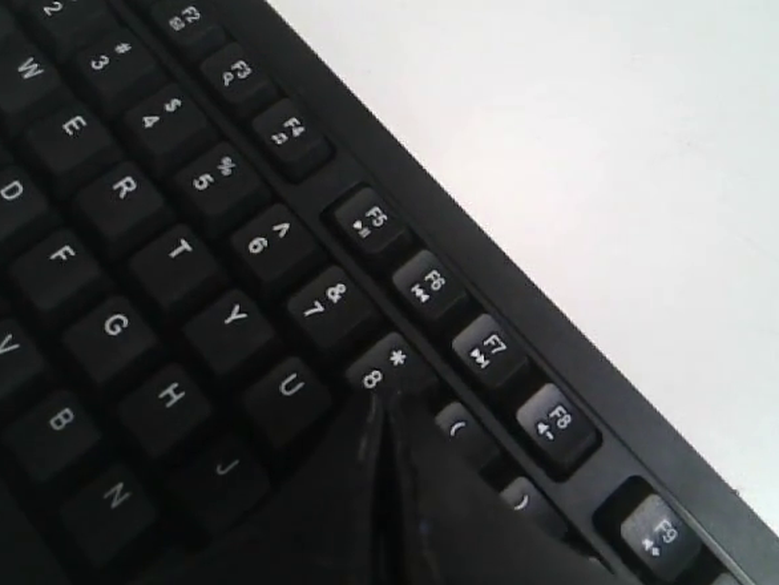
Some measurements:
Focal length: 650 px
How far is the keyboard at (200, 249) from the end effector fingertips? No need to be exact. 6 cm
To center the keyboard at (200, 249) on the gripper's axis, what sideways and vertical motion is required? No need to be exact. left by 4 cm and up by 3 cm
